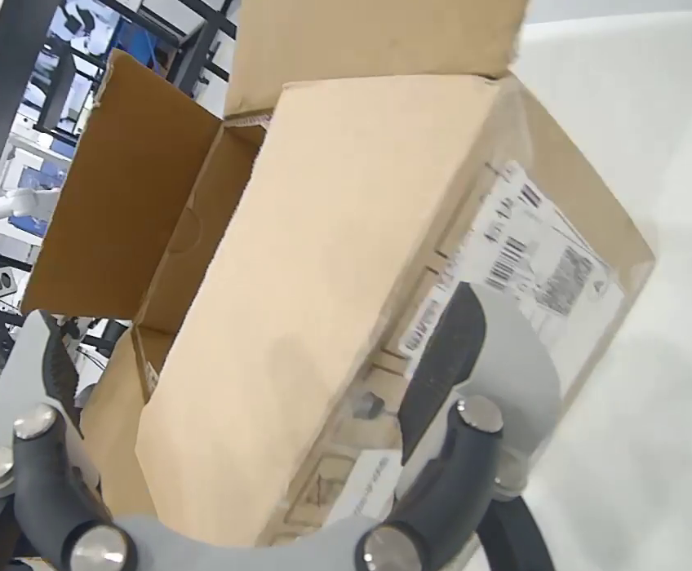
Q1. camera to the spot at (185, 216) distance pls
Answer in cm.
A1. 37.7 centimeters

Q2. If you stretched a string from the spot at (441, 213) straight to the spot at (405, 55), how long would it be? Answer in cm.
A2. 7.6 centimeters

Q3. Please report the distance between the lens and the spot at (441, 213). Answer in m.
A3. 0.146 meters

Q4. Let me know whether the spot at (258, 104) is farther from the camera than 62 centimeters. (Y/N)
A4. N

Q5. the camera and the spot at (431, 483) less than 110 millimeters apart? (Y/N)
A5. Y

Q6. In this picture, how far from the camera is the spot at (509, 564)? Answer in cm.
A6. 8.4 centimeters

